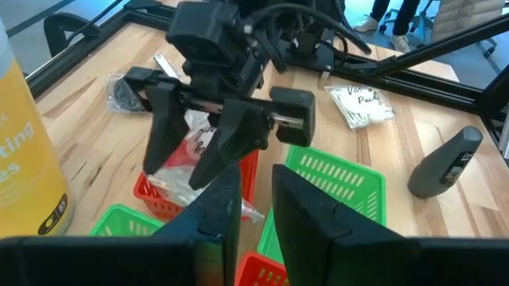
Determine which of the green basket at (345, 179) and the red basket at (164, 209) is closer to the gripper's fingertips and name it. the red basket
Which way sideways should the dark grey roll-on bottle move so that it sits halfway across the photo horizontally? left
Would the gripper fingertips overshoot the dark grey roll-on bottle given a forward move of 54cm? yes
